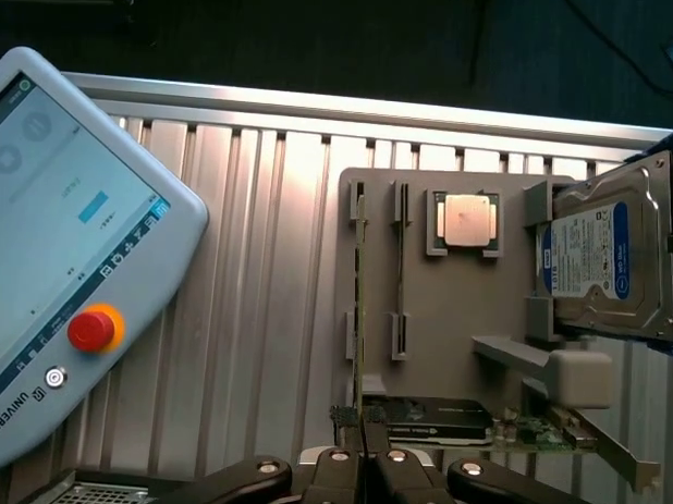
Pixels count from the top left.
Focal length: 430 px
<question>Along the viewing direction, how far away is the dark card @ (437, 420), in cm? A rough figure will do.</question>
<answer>About 29 cm.</answer>
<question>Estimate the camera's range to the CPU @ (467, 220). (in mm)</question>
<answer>Around 354 mm.</answer>
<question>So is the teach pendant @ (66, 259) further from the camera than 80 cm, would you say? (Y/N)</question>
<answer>N</answer>
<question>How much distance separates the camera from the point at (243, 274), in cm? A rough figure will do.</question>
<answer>Roughly 37 cm.</answer>
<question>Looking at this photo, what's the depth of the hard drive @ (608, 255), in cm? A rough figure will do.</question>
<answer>The hard drive @ (608, 255) sits about 27 cm away.</answer>
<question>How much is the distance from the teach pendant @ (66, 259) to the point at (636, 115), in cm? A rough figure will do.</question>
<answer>156 cm</answer>
